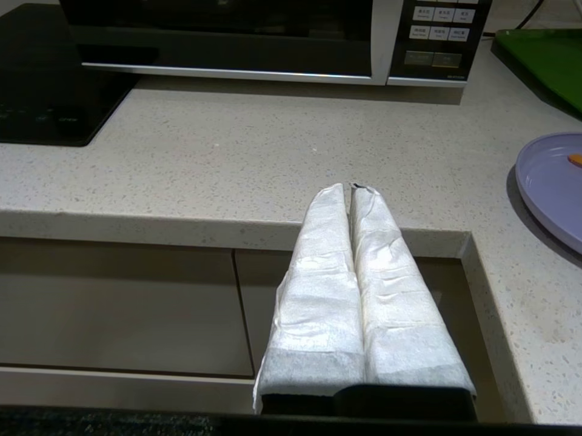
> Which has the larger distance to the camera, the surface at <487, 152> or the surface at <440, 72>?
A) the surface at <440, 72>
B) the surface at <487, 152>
A)
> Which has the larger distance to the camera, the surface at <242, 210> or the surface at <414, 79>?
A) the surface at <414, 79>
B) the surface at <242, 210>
A)
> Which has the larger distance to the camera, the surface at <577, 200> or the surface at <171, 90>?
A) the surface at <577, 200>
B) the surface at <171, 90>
B)
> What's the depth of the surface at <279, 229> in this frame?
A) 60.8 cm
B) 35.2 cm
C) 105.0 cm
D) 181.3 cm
B)
